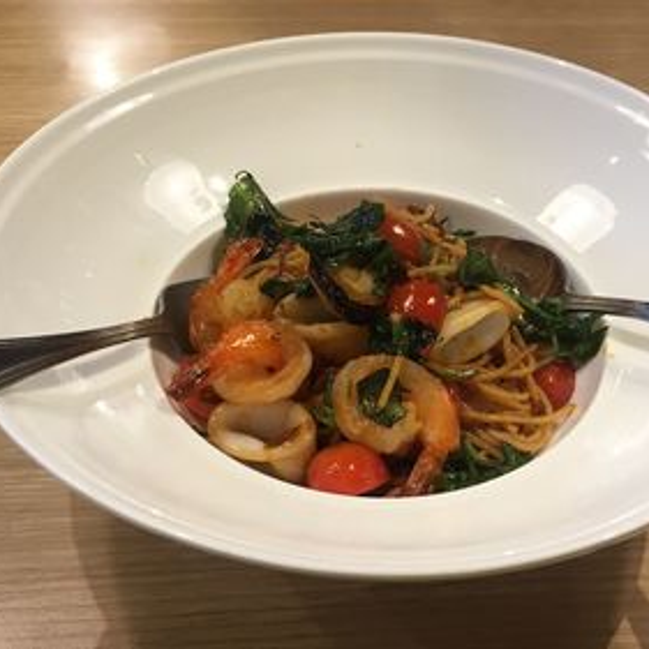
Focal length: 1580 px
Along the camera's viewing axis, the cherry tomato at 347,470 is 49 centimetres out.
Along the camera's viewing axis, the seafood pasta at 375,349 is 52 centimetres out.
Along the camera's viewing axis, the spot at 444,347 is 52 centimetres out.
Along the camera's viewing axis, the spot at 453,148 is 59 centimetres out.
Along the camera's viewing axis, the spot at 497,326 is 53 centimetres out.
Along the camera's viewing axis, the spot at 446,310 is 52 centimetres out.
